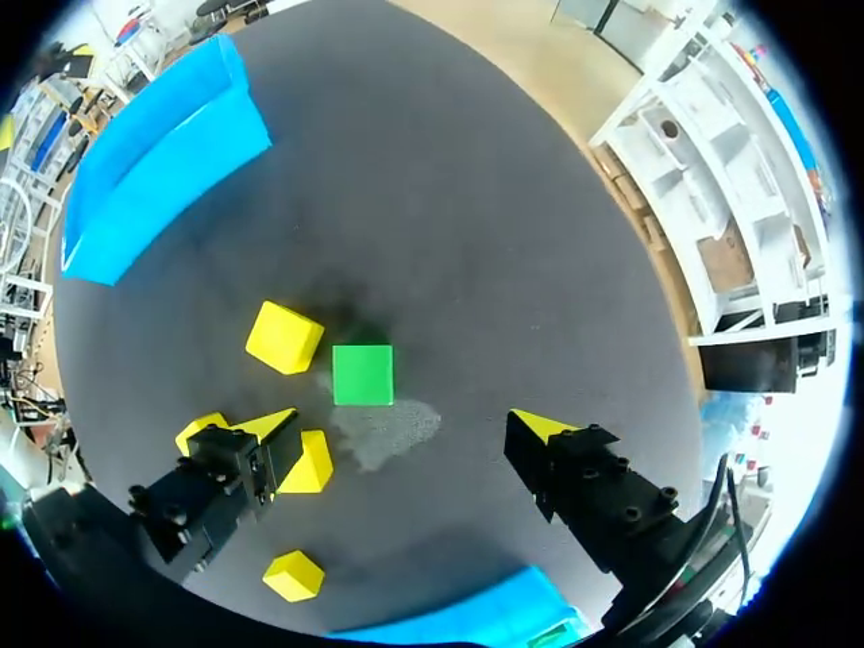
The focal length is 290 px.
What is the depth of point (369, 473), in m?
0.15
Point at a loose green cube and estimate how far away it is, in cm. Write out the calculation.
Position in the image: (362, 374)
Opposite edges: (332, 375), (393, 375)
Size in pixels = 393 - 332 = 61 px
Real size ≈ 3.0 cm
Distance from the camera = focal length × real size / size in pixels = 290 × 3.0 / 61 = 14.3 cm
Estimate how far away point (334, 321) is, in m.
0.16
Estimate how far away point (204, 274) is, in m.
0.17
